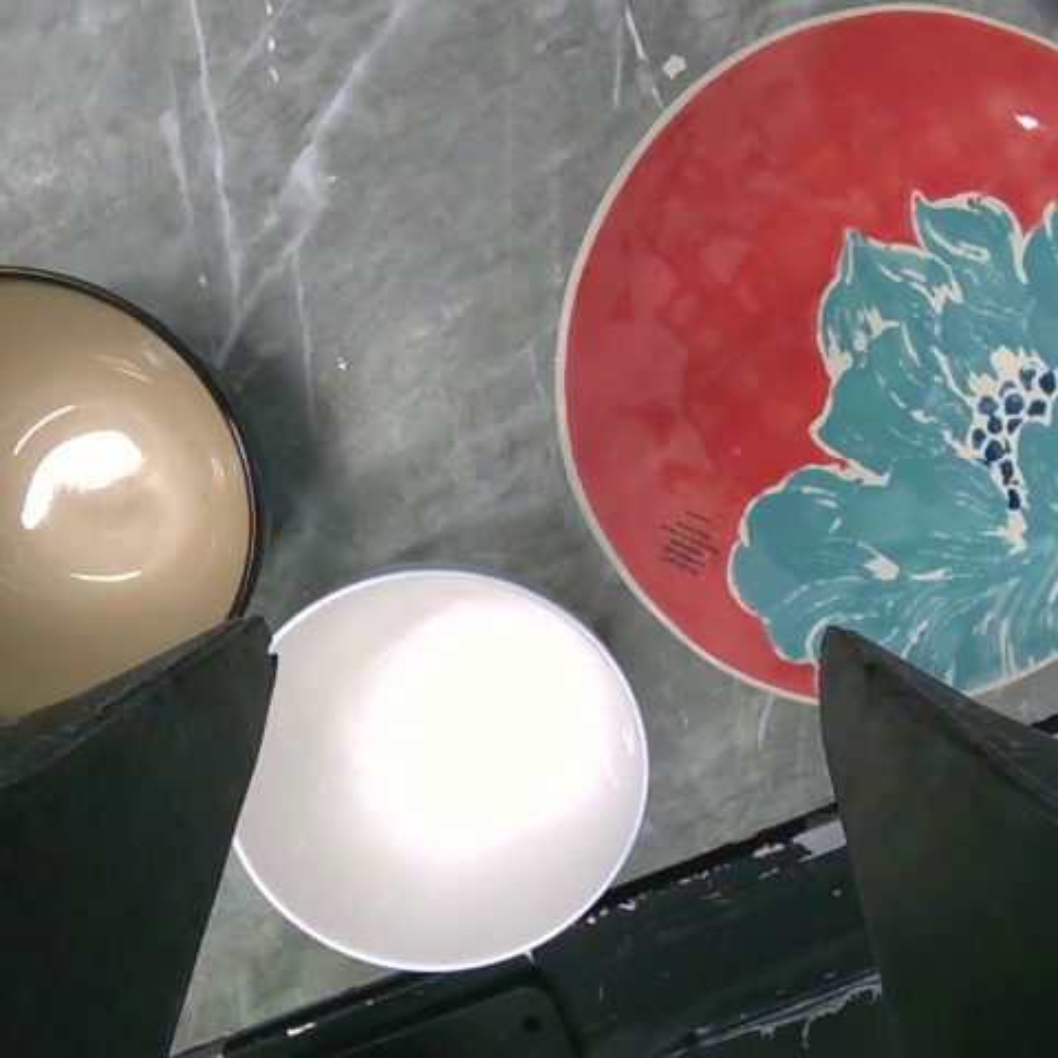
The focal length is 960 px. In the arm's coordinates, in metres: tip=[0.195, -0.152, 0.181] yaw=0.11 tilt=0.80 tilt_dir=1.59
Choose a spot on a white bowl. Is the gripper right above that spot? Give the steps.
White bowl: pixel (448, 783)
Spot straight below the gripper: (513, 539)
Gap right in the picture ≈ -0.021 m
Gap up in the picture ≈ -0.078 m
Picture right, in the arm's axes = (cos(yaw), sin(yaw)) = (cos(0.11), sin(0.11)) = (0.994, 0.110)
Picture up, in the arm's axes = (-sin(yaw), cos(yaw)) = (-0.110, 0.994)
Move = gap right × picture right + gap up × picture up = -0.021 × (0.994, 0.110) + (-0.078) × (-0.110, 0.994) = (-0.012, -0.080) m
New position = tip + move = (0.195, -0.152) + (-0.012, -0.080) = (0.183, -0.232) m
Length of the move = √((-0.012)² + (-0.080)²) = 0.081 m
Lined up (within 0.02 m)? 0.081 ≥ 0.02, so no
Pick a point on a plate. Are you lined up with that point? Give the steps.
Plate: pixel (895, 331)
Spot straight below the gripper: (513, 539)
Gap right in the picture ≈ 0.123 m
Gap up in the picture ≈ 0.069 m
Picture right, in the arm's axes = (cos(yaw), sin(yaw)) = (cos(0.11), sin(0.11)) = (0.994, 0.110)
Picture up, in the arm's axes = (-sin(yaw), cos(yaw)) = (-0.110, 0.994)
Move = gap right × picture right + gap up × picture up = 0.123 × (0.994, 0.110) + 0.069 × (-0.110, 0.994) = (0.115, 0.082) m
New position = tip + move = (0.195, -0.152) + (0.115, 0.082) = (0.310, -0.070) m
Length of the move = √(0.115² + 0.082²) = 0.141 m
Lined up (within 0.02 m)? 0.141 ≥ 0.02, so no
